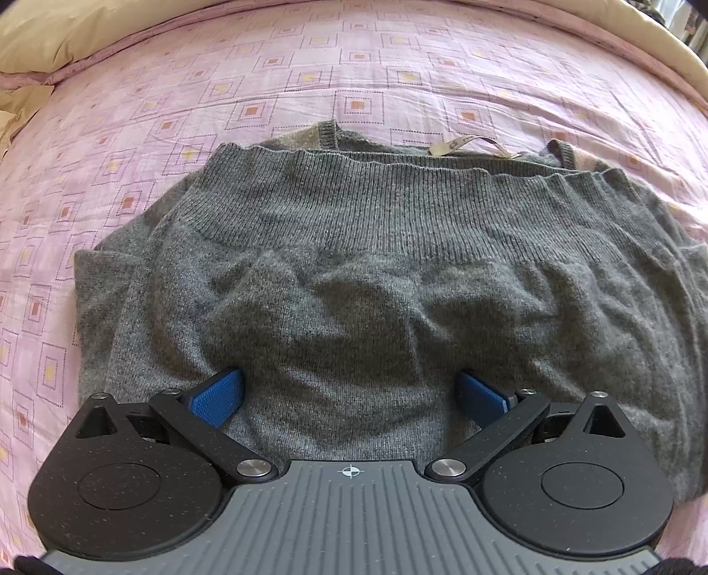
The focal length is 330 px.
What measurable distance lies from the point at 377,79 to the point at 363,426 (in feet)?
0.794

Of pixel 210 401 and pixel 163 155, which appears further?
pixel 163 155

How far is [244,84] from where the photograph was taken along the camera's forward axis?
22.7 centimetres

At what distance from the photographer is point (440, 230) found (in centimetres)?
15.7

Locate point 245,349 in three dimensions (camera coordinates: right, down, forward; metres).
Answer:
(-0.044, 0.023, 0.132)

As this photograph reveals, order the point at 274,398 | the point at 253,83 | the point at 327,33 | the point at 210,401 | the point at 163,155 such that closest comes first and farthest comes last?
the point at 210,401 < the point at 274,398 < the point at 163,155 < the point at 253,83 < the point at 327,33

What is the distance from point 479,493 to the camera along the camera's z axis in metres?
0.052

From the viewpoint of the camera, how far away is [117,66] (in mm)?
289

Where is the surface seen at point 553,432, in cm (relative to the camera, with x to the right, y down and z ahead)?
(5.6, 3.8, 7.4)

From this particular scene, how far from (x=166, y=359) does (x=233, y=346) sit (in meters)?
0.033

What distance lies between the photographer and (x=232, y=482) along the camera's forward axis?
0.191 ft

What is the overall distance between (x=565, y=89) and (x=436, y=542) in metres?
0.364

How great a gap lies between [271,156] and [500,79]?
0.211 metres

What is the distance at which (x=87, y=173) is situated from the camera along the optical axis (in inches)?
7.92

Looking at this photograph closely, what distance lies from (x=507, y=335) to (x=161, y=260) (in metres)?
0.170

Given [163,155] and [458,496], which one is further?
[163,155]

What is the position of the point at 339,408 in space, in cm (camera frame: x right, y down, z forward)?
(-0.5, 4.5, 12.7)

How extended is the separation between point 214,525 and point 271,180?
0.547ft

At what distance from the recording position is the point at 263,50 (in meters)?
0.253

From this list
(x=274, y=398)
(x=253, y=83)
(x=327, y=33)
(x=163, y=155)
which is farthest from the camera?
(x=327, y=33)

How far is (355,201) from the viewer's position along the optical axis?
0.546 ft

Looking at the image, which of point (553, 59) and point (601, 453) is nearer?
point (601, 453)

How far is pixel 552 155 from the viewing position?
0.184 metres
